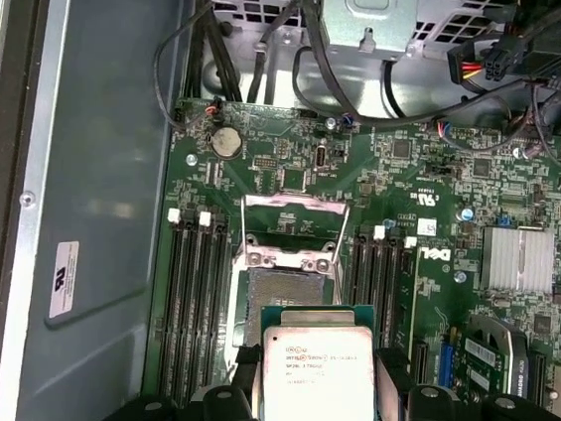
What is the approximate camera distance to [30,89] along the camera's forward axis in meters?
0.129

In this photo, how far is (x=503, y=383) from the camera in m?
0.198

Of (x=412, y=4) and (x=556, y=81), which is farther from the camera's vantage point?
(x=556, y=81)

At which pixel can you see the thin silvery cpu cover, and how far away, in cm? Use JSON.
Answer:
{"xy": [286, 256], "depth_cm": 26.4}

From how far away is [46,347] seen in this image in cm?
15.7

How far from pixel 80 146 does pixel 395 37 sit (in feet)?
0.518

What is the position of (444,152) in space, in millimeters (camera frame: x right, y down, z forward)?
(117, -41, 275)

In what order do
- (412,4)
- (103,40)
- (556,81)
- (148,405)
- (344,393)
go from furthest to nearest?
(556,81)
(412,4)
(103,40)
(344,393)
(148,405)

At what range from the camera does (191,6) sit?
0.283m

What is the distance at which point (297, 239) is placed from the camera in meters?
0.274

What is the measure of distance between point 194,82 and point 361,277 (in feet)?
0.616

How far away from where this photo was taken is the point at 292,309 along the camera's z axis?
0.518 feet

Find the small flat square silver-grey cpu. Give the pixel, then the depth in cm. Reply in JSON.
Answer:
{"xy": [317, 376], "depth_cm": 14.8}

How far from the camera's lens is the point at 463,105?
26.2cm

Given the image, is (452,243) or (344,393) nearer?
(344,393)

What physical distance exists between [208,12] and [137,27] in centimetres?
8.7

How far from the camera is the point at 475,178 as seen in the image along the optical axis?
274 mm

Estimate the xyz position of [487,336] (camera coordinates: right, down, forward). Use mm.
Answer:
(121, 73, 224)

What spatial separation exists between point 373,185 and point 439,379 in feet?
0.464
